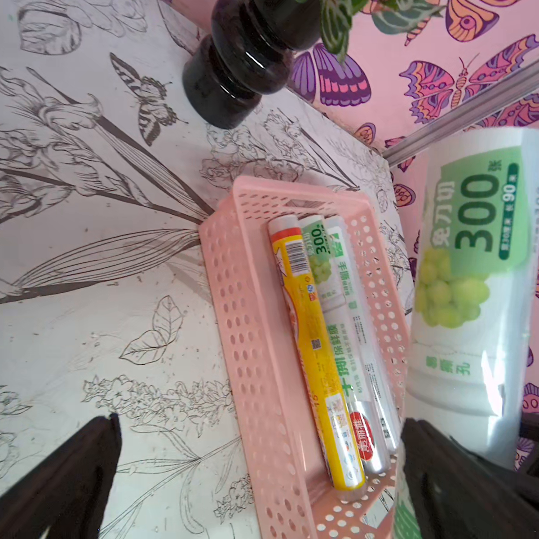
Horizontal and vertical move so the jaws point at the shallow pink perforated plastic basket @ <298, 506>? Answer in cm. right: 3 cm and down: 18 cm
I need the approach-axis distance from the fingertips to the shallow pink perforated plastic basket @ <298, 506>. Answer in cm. 7 cm
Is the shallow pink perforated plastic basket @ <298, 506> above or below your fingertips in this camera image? below
